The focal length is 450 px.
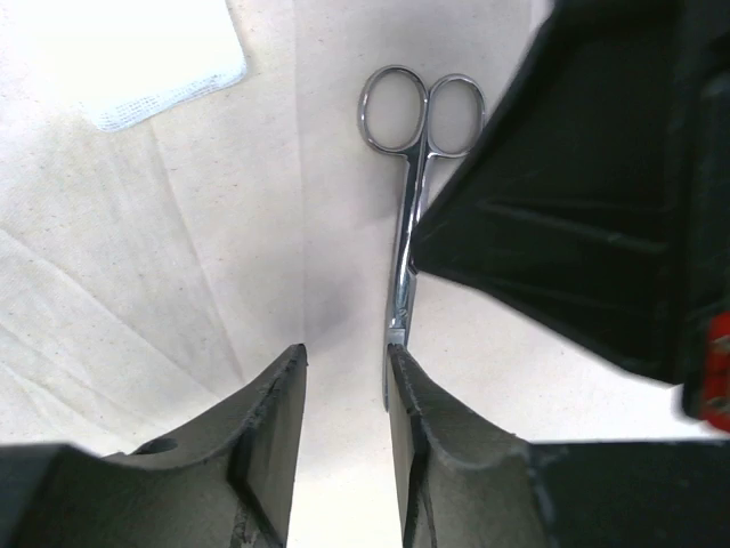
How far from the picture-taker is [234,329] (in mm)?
162

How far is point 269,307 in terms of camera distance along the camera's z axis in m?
0.163

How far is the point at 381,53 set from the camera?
0.145 meters

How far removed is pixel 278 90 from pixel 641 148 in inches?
4.19

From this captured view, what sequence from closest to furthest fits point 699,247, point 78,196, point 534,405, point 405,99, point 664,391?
1. point 699,247
2. point 78,196
3. point 405,99
4. point 534,405
5. point 664,391

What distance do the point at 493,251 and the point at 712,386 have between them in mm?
53

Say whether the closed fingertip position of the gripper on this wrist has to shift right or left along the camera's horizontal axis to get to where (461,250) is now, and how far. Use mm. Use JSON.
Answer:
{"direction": "right", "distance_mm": 31}

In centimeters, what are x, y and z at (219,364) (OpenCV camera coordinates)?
(-5.7, 3.2, 16.5)

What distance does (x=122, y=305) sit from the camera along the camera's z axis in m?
0.147

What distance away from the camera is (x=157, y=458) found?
64mm

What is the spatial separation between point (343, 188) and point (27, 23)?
9.7cm

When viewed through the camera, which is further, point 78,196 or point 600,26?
point 78,196

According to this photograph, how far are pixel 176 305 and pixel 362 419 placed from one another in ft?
0.302

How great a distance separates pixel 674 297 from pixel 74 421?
0.181 m

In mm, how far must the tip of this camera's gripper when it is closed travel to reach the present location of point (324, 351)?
31

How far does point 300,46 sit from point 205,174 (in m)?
0.050

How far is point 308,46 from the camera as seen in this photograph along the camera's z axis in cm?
13.8

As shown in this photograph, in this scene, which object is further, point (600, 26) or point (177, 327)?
point (177, 327)

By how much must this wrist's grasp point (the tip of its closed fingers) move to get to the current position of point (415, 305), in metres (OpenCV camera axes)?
(0.026, -0.013, 0.035)

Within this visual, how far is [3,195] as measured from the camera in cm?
12.7

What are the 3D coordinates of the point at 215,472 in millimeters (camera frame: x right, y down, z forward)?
(-20, 25, 57)

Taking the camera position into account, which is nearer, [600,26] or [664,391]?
[600,26]

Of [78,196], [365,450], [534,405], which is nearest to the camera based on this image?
[78,196]

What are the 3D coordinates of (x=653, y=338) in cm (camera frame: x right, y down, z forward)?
(4.8, 1.0, 7.5)

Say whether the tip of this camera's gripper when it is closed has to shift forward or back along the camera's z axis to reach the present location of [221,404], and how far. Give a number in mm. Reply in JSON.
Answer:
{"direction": "back", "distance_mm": 53}

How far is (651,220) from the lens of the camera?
0.075 metres

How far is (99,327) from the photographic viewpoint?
14.7 centimetres
